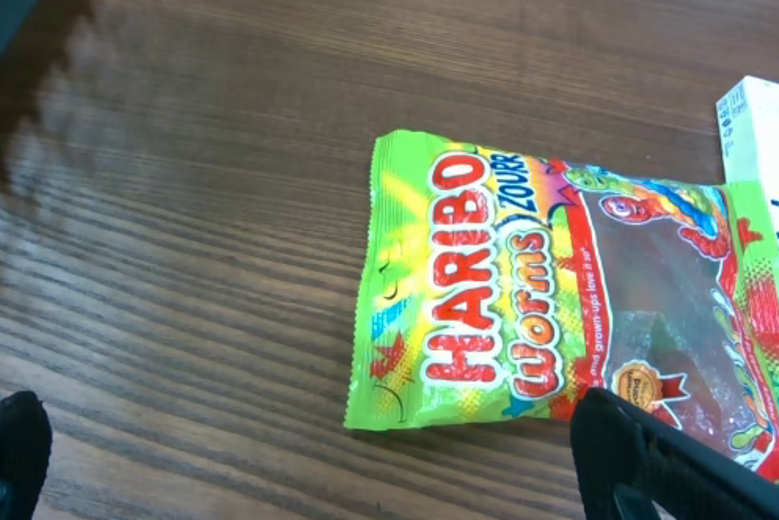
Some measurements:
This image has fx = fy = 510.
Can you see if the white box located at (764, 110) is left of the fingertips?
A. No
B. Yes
A
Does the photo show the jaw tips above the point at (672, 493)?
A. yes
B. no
A
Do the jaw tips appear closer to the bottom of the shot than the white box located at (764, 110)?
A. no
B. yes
B
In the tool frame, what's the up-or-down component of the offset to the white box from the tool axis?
Up: 1.7 cm
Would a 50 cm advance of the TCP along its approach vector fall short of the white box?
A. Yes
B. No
B
